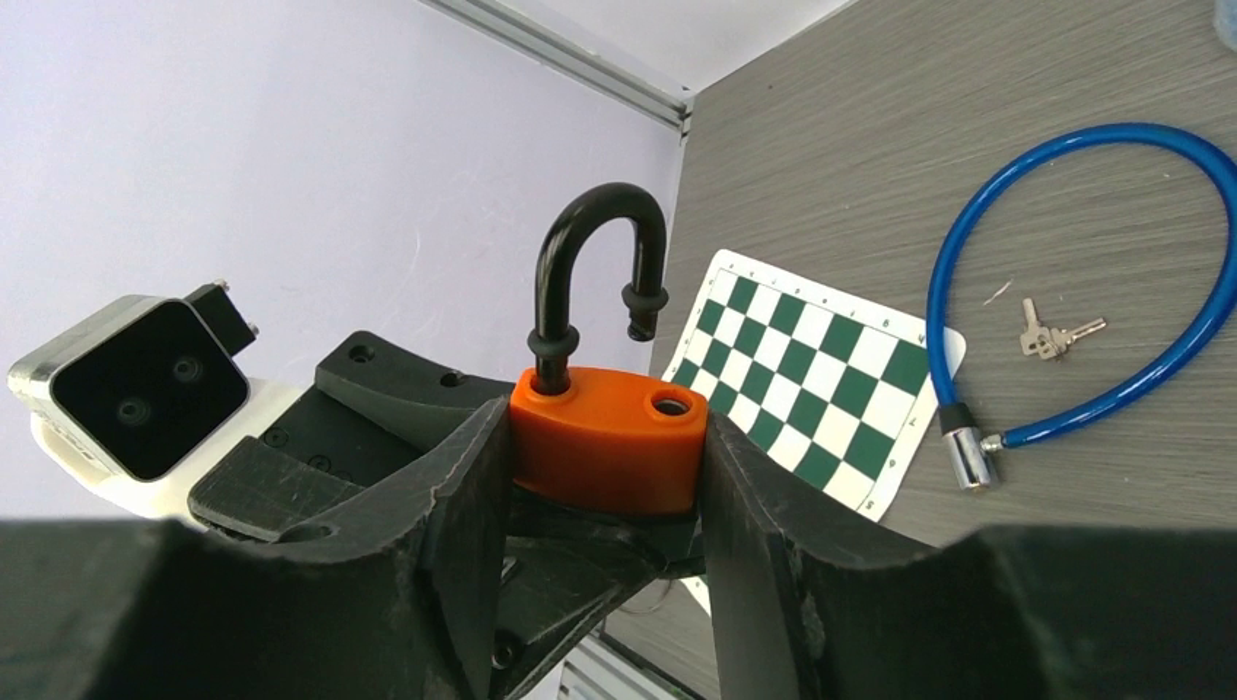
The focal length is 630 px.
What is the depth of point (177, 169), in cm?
61.2
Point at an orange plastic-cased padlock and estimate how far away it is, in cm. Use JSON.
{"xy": [607, 436], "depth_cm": 12.8}
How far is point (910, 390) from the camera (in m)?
0.490
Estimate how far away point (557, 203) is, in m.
0.834
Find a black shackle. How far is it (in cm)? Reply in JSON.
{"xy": [616, 200], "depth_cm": 11.9}
